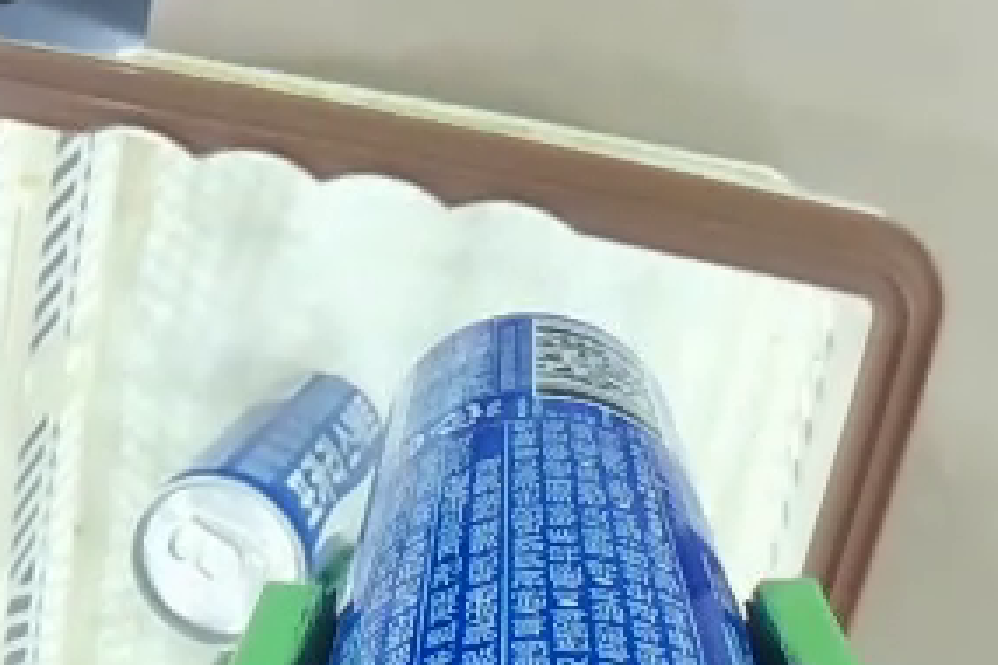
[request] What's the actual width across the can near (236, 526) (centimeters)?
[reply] About 4.5 cm
